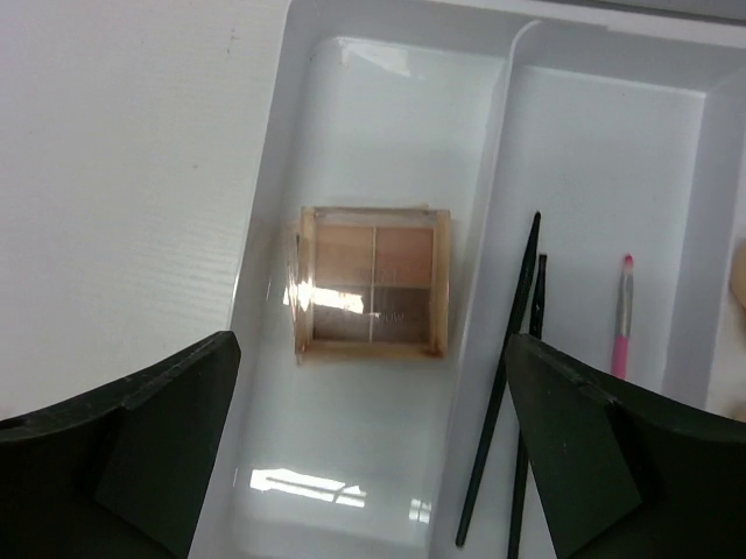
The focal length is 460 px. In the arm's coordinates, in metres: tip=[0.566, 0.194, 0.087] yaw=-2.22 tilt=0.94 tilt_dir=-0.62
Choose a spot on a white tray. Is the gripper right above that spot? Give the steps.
White tray: at (280, 140)
Spot straight below the gripper: (375, 334)
Error right in the picture ≈ -0.044 m
Error up in the picture ≈ 0.090 m
Picture right, in the arm's axes = (cos(yaw), sin(yaw)) = (cos(-2.22), sin(-2.22)) = (-0.605, -0.797)
Picture up, in the arm's axes = (-sin(yaw), cos(yaw)) = (0.797, -0.605)
Move = error right × picture right + error up × picture up = -0.044 × (-0.605, -0.797) + 0.090 × (0.797, -0.605) = (0.098, -0.019) m
Goal = tip + move = (0.566, 0.194) + (0.098, -0.019) = (0.664, 0.175) m
Distance to move = √(0.098² + (-0.019)²) = 0.100 m
Lined up (within 0.02 m)? 0.100 ≥ 0.02, so no
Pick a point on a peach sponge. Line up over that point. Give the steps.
Peach sponge: at (737, 280)
Spot straight below the gripper: (375, 334)
Error right in the picture ≈ 0.162 m
Error up in the picture ≈ 0.024 m
Picture right, in the arm's axes = (cos(yaw), sin(yaw)) = (cos(-2.22), sin(-2.22)) = (-0.605, -0.797)
Picture up, in the arm's axes = (-sin(yaw), cos(yaw)) = (0.797, -0.605)
Move = error right × picture right + error up × picture up = 0.162 × (-0.605, -0.797) + 0.024 × (0.797, -0.605) = (-0.079, -0.144) m
Goal = tip + move = (0.566, 0.194) + (-0.079, -0.144) = (0.487, 0.050) m
Distance to move = √((-0.079)² + (-0.144)²) = 0.164 m
Lined up to begin with (within 0.02 m)? 0.164 ≥ 0.02, so no
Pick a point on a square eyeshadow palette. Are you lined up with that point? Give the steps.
Square eyeshadow palette: at (373, 283)
Spot straight below the gripper: (375, 334)
Error right in the picture ≈ -0.001 m
Error up in the picture ≈ 0.022 m
Picture right, in the arm's axes = (cos(yaw), sin(yaw)) = (cos(-2.22), sin(-2.22)) = (-0.605, -0.797)
Picture up, in the arm's axes = (-sin(yaw), cos(yaw)) = (0.797, -0.605)
Move = error right × picture right + error up × picture up = -0.001 × (-0.605, -0.797) + 0.022 × (0.797, -0.605) = (0.018, -0.013) m
Goal = tip + move = (0.566, 0.194) + (0.018, -0.013) = (0.584, 0.181) m
Distance to move = √(0.018² + (-0.013)²) = 0.022 m
Lined up (within 0.02 m)? 0.022 ≥ 0.02, so no
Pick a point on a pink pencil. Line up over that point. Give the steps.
Pink pencil: at (624, 315)
Spot straight below the gripper: (375, 334)
Error right in the picture ≈ 0.116 m
Error up in the picture ≈ 0.008 m
Picture right, in the arm's axes = (cos(yaw), sin(yaw)) = (cos(-2.22), sin(-2.22)) = (-0.605, -0.797)
Picture up, in the arm's axes = (-sin(yaw), cos(yaw)) = (0.797, -0.605)
Move = error right × picture right + error up × picture up = 0.116 × (-0.605, -0.797) + 0.008 × (0.797, -0.605) = (-0.064, -0.097) m
Goal = tip + move = (0.566, 0.194) + (-0.064, -0.097) = (0.502, 0.097) m
Distance to move = √((-0.064)² + (-0.097)²) = 0.116 m
Lined up to begin with (within 0.02 m)? 0.116 ≥ 0.02, so no
